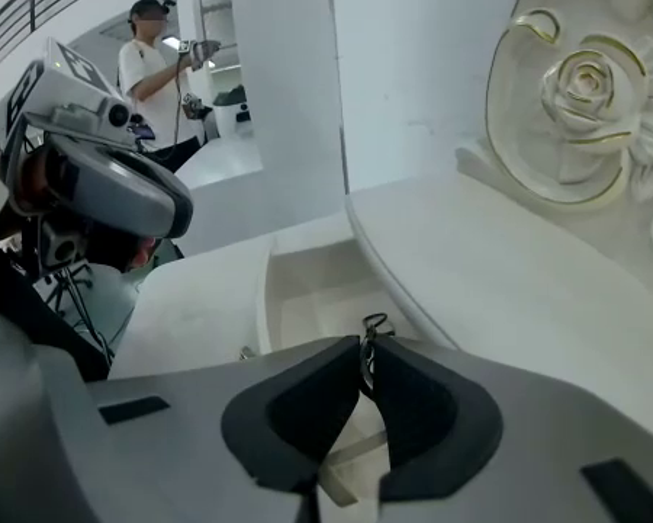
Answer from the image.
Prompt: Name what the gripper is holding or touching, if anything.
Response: A small metal ring or clasp

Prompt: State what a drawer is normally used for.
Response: A drawer is normally used for storing small items.

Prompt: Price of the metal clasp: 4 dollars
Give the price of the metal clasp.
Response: 4 dollars

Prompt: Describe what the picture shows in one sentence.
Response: A gripper with black fingertips holds a small metal ring or clasp over an open white drawer, with a mirror behind reflecting a person in a white shirt and black cap.

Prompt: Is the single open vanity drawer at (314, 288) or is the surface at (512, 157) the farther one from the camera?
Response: The single open vanity drawer at (314, 288)

